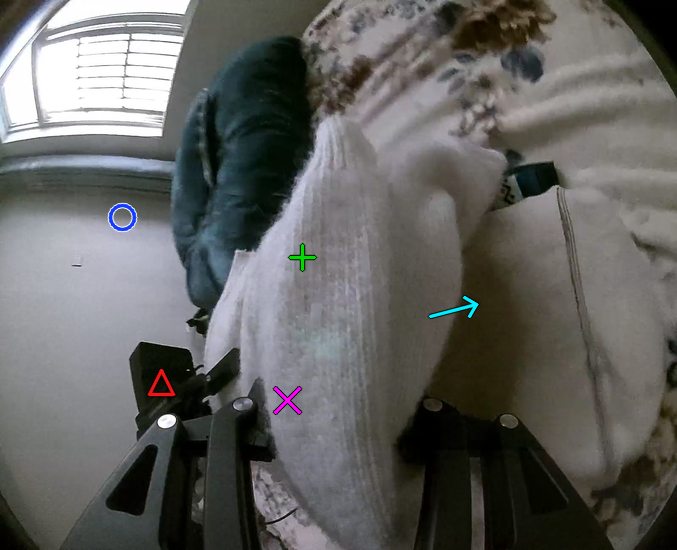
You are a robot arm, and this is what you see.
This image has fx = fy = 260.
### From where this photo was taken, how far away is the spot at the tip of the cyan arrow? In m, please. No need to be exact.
roughly 0.14 m

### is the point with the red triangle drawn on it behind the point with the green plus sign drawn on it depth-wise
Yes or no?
yes

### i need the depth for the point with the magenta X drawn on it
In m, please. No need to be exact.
roughly 0.07 m

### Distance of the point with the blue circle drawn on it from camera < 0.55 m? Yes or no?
no

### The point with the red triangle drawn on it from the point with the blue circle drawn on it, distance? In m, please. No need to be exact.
roughly 1.80 m

